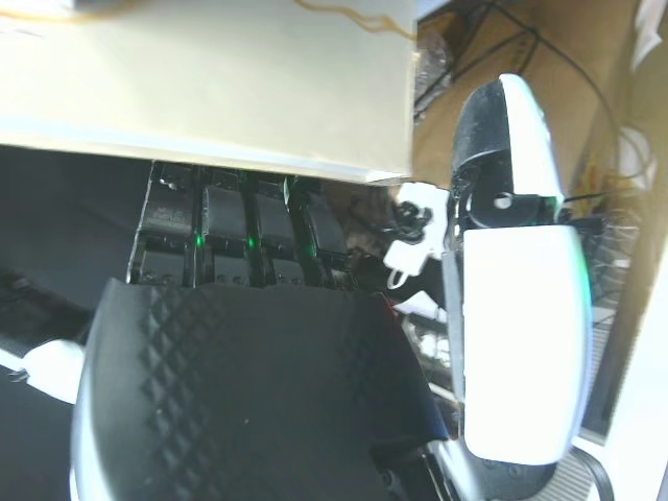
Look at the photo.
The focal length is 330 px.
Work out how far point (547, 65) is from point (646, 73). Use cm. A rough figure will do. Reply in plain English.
About 14 cm apart.
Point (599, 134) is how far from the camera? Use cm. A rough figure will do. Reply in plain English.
Point (599, 134) sits about 44 cm away.
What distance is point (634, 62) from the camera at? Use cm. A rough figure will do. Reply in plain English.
The depth is 46 cm.
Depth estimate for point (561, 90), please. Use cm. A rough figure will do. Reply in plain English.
Estimated at 46 cm.
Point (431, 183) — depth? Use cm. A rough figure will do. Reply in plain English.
57 cm or so.
